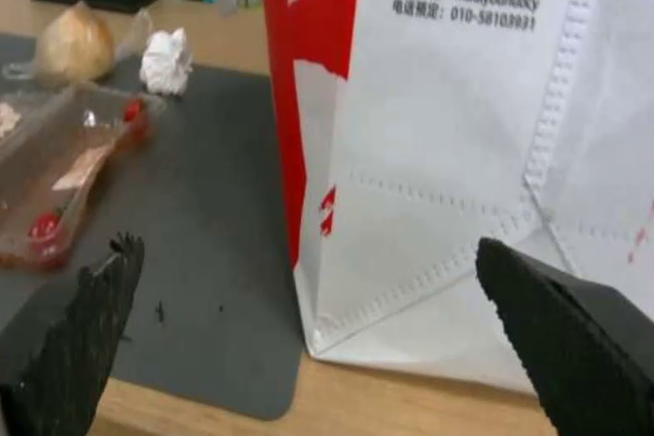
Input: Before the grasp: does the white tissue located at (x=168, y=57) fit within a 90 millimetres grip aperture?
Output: Yes
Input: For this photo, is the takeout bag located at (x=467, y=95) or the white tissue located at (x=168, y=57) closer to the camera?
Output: The takeout bag
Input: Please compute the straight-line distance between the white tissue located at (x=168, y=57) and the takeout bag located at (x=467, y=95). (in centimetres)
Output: 39.0 centimetres
